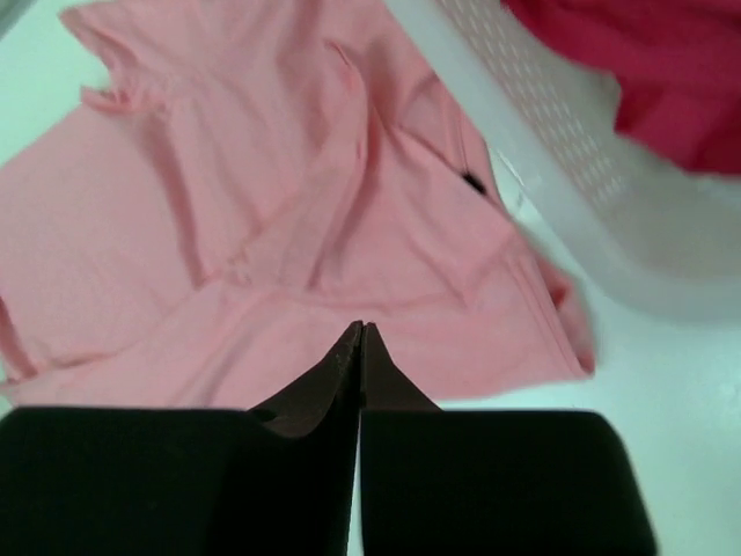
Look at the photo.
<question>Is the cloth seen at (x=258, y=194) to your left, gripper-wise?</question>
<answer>Yes</answer>
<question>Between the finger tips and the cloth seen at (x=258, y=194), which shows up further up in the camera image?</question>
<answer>The cloth seen at (x=258, y=194)</answer>
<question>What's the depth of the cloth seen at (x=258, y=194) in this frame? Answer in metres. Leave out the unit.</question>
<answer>0.320</answer>
